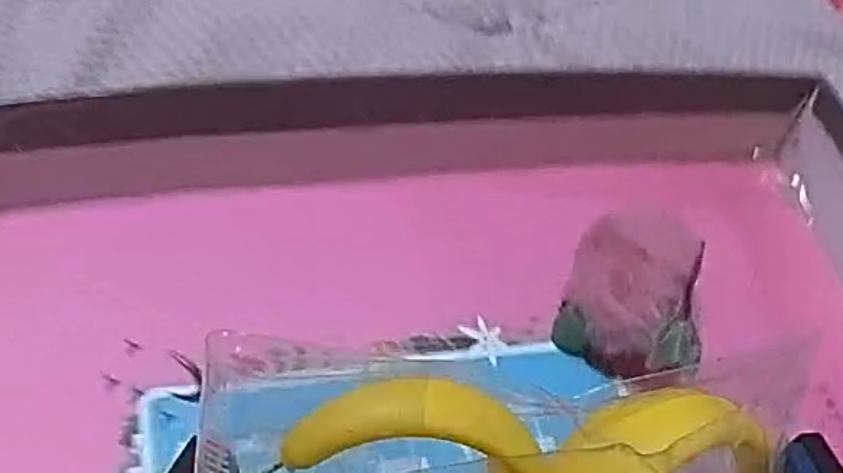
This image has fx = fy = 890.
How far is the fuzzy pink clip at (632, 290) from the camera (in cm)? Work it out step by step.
Actual span ≈ 3.4 cm
Opposite edges: (564, 287), (696, 293)
Apparent span = √((696 - 564)² + (293 - 287)²) = 132 px
Distance = focal length · actual span / apparent span = 890 · 3.4 / 132 = 22.9 cm
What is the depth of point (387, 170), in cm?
25.5
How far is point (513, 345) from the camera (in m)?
0.232
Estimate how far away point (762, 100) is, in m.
0.284
